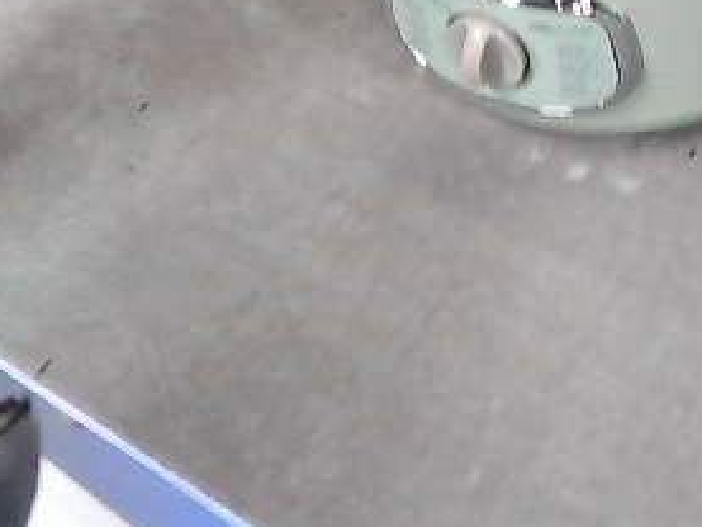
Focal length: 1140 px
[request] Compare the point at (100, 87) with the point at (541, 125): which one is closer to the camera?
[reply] point at (541, 125)
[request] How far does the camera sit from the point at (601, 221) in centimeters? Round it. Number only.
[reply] 52
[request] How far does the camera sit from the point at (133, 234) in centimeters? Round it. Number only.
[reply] 59
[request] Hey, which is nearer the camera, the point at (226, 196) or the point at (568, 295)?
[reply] point at (568, 295)
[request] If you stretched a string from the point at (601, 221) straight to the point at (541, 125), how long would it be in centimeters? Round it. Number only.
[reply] 5
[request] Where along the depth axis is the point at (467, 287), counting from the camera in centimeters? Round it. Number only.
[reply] 53
